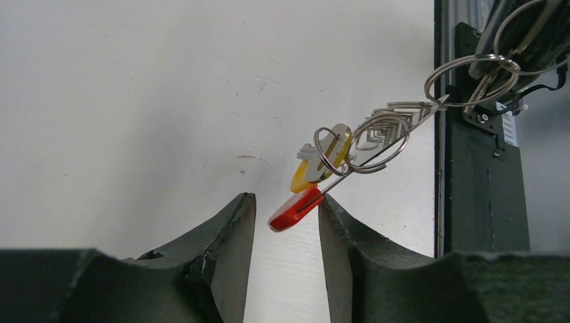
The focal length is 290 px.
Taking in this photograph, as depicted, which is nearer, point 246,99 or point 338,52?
point 246,99

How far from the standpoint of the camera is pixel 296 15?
0.377 m

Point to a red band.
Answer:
[294, 210]

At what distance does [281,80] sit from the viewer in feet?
1.108

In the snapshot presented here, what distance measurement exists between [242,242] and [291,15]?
1.127 ft

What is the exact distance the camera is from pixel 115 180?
9.79 inches

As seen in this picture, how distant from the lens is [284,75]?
341 mm

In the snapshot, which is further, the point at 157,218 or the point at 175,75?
the point at 175,75

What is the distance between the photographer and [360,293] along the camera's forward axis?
0.197 feet

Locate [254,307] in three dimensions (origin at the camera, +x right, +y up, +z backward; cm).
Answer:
(-3.0, -12.6, -25.3)

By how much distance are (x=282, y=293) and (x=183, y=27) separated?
0.958 ft

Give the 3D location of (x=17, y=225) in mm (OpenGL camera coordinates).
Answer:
(-204, -47, -217)

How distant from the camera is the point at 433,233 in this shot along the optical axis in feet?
1.114

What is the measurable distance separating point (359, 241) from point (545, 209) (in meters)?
0.497

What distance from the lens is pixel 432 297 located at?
3.7cm

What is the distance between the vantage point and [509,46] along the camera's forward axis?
80mm

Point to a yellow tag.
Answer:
[302, 177]

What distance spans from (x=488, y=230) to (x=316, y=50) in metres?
0.319

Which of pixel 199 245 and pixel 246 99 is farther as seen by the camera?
pixel 246 99
